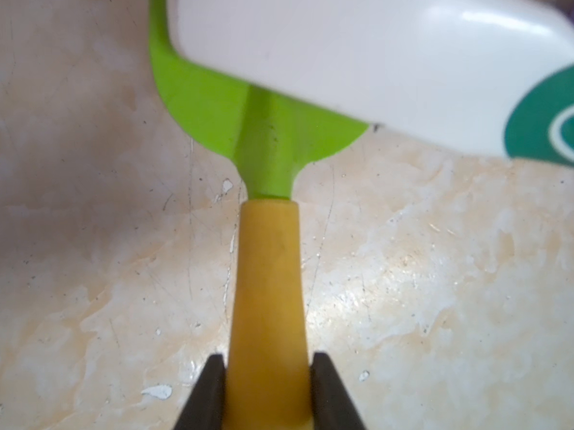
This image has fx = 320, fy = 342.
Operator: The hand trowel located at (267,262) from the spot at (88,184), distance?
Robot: 14.3 cm
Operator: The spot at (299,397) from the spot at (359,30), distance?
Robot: 7.7 cm
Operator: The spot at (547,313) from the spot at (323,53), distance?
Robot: 26.7 cm
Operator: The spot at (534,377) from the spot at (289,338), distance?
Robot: 25.0 cm
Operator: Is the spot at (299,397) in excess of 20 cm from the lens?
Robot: no
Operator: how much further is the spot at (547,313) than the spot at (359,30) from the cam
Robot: 18.4 cm
